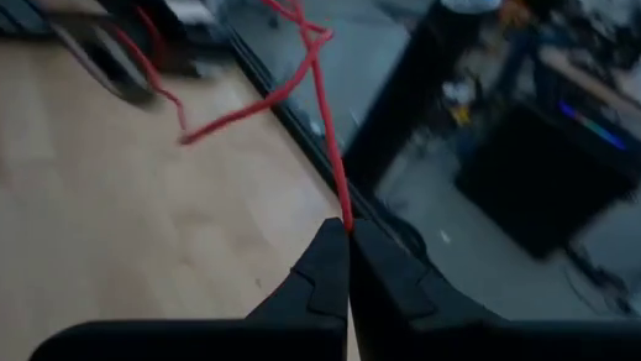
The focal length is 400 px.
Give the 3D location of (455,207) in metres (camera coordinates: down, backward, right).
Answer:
(0.134, -2.076, 0.685)

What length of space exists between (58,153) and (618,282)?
2.542 meters

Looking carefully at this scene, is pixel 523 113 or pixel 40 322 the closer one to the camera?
pixel 40 322

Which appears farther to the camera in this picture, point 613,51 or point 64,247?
point 613,51

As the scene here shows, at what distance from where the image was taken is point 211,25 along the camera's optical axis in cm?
70.7

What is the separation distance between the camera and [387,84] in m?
1.030

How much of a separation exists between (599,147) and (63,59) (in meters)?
2.052

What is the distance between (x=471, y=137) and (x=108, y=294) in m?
2.429

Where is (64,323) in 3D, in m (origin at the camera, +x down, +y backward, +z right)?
(0.109, -0.303, -0.196)

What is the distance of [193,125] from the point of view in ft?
1.720

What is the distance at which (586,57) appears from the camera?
7.068 feet

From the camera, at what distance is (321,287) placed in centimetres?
6.7

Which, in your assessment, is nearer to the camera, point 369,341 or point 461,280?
point 369,341

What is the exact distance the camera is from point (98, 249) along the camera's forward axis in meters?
0.354

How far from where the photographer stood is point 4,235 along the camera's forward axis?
0.330 m

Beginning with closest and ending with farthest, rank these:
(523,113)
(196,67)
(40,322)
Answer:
(40,322) < (196,67) < (523,113)

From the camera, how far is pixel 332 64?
2.832 metres

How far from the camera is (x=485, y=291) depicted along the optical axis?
5.617 feet

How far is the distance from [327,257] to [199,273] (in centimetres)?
32.8

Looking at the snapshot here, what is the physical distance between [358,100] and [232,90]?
2048 millimetres

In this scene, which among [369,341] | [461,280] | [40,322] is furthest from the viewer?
[461,280]

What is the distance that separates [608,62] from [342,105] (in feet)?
4.740

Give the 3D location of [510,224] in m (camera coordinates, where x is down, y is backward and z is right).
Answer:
(0.218, -2.040, 0.949)
